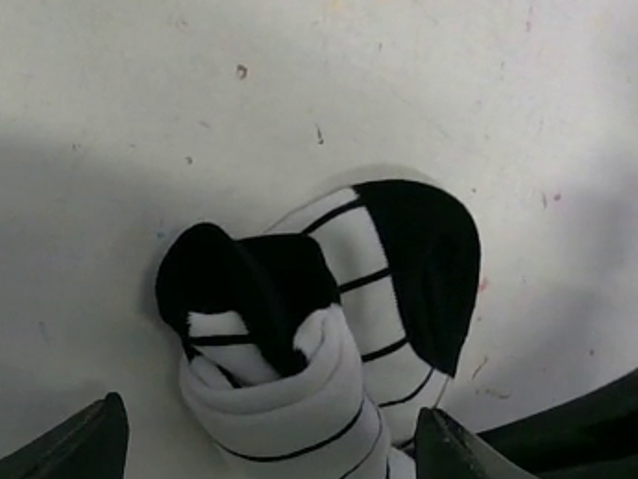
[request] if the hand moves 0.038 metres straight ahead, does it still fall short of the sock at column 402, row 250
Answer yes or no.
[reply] Yes
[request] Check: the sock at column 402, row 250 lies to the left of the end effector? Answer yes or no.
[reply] No
